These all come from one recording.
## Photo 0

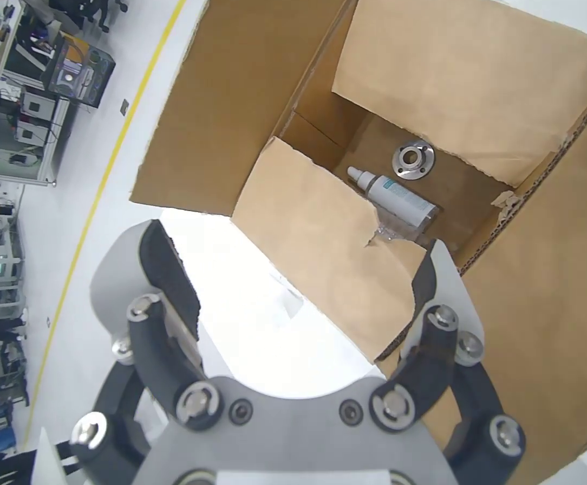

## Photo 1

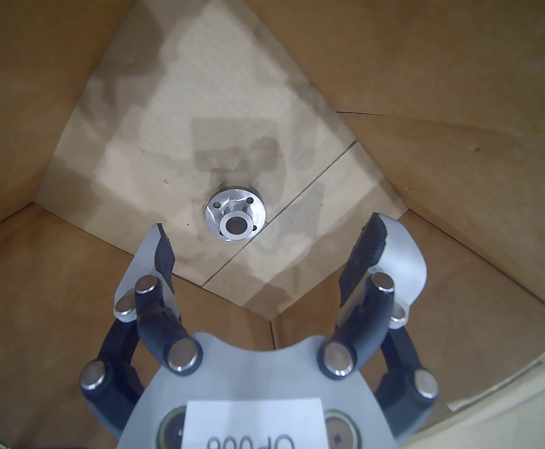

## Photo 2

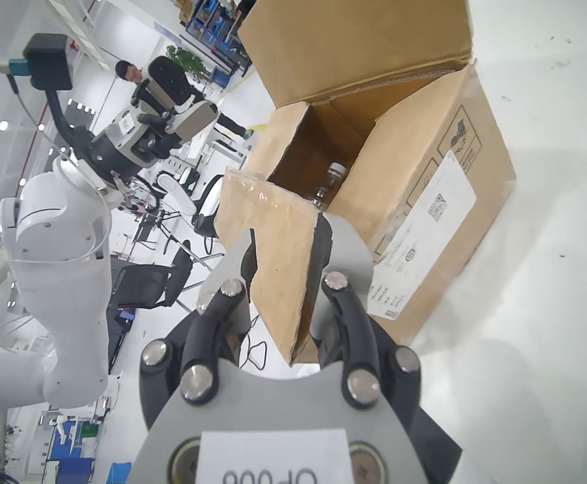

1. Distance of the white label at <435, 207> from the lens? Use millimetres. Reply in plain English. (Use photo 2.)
Close to 163 mm.
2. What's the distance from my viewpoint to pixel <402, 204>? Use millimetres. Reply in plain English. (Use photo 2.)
Estimated at 147 mm.
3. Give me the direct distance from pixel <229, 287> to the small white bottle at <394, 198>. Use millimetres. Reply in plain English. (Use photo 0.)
Straight line: 384 mm.
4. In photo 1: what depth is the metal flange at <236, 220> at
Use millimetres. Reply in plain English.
Looks like 176 mm.
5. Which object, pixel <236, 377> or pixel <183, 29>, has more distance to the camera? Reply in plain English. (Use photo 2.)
Pixel <183, 29> is further away.
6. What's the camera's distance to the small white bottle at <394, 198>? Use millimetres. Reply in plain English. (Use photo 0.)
Roughly 342 mm.
